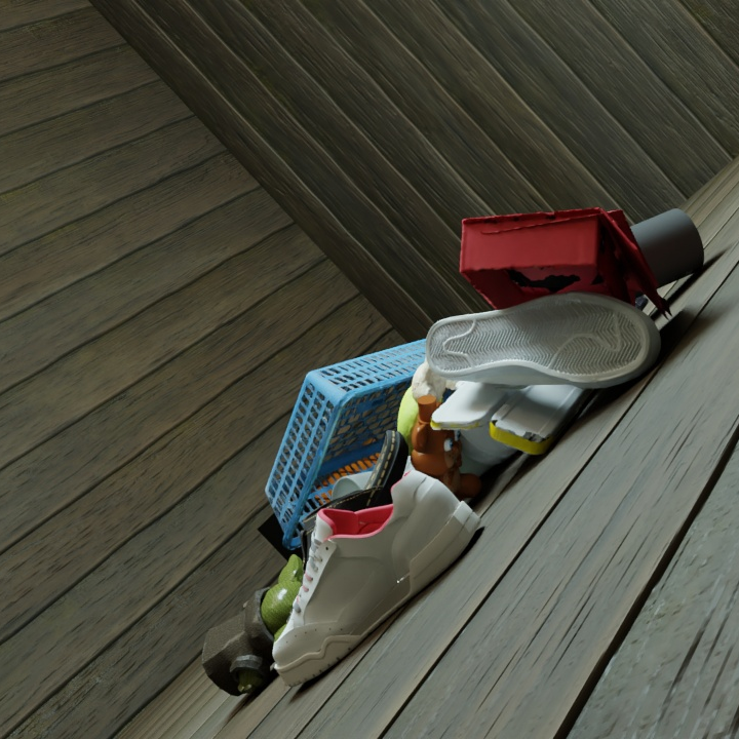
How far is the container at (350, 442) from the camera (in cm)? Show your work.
Edge pixels: (375, 351), (291, 550)
Real size ≈ 29.8 cm
Size in pixels = √((375 - 291)² + (550 - 351)²) = 216 px
Focal length ≈ 940 px
Depth = focal length · real size / size in pixels = 940 · 29.8 / 216 = 129.7 cm
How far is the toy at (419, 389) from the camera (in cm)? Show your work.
Edge pixels: (425, 358), (409, 449)
Real size ≈ 9.9 cm
Size in pixels = √((425 - 409)² + (449 - 358)²) = 92 px
Depth = focal length · real size / size in pixels = 940 · 9.9 / 92 = 101.2 cm
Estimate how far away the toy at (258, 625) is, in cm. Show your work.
Edge pixels: (291, 554), (244, 694)
Real size ≈ 17.1 cm
Size in pixels = √((291 - 244)² + (694 - 554)²) = 148 px
Depth = focal length · real size / size in pixels = 940 · 17.1 / 148 = 108.6 cm
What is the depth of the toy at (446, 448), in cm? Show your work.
Edge pixels: (418, 397), (471, 499)
Real size ≈ 11.9 cm
Size in pixels = √((471 - 418)² + (499 - 397)²) = 115 px
Depth = focal length · real size / size in pixels = 940 · 11.9 / 115 = 97.3 cm
